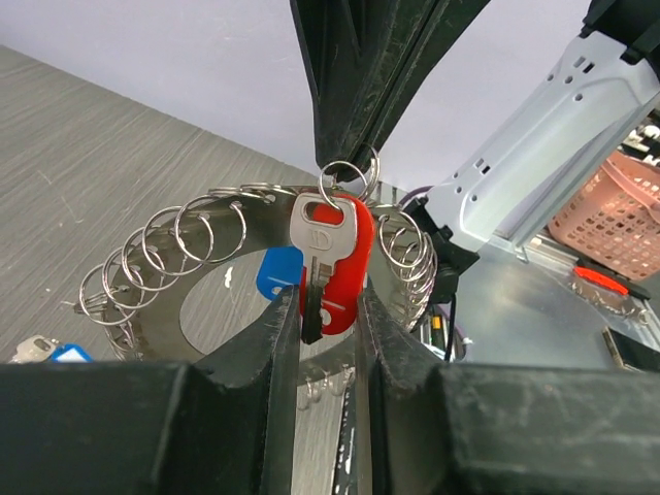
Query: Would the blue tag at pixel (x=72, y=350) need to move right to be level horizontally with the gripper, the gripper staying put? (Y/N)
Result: Y.
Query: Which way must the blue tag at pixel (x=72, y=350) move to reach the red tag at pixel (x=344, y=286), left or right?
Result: Right.
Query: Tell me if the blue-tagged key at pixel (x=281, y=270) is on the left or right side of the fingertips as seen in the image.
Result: Left.
